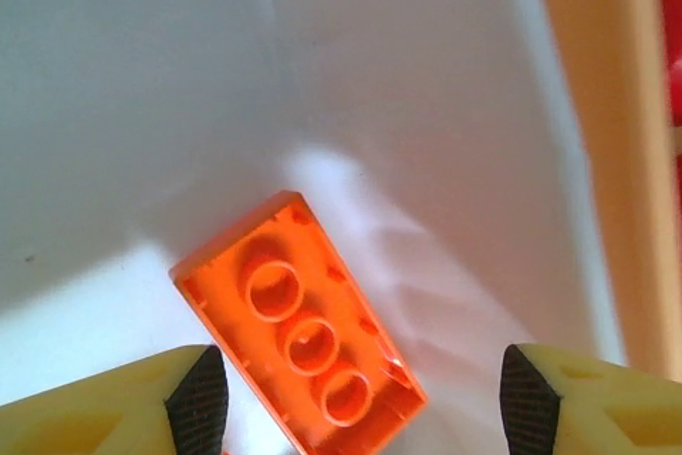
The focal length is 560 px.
1. Does the left side of the frame lie nearer to the white tub at (108, 41) than the right side does?
yes
2. To centre the white tub at (108, 41) in the shot, which way should the camera pan, left or right?
left
